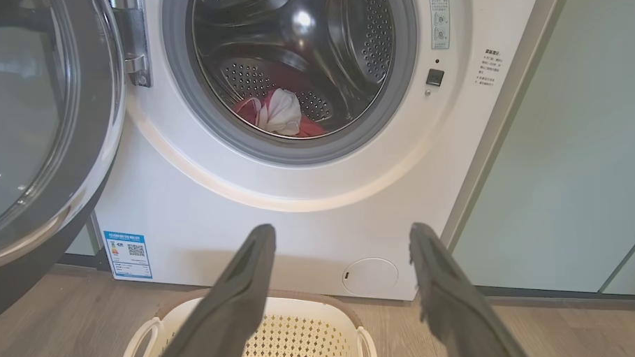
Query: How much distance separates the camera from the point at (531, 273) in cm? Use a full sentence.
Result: The z-distance from the camera to the point at (531, 273) is 68.8 centimeters.
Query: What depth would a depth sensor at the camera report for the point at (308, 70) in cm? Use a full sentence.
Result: Along the camera's viewing axis, the point at (308, 70) is 49.7 centimeters out.
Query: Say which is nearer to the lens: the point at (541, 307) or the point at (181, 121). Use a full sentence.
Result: The nearer to the camera, of the point at (541, 307) and the point at (181, 121), is the point at (181, 121).
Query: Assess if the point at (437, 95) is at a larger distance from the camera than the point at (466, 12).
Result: Yes
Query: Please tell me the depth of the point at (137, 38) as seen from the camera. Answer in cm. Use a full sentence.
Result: Looking through the camera, the point at (137, 38) is about 46.6 centimeters away.
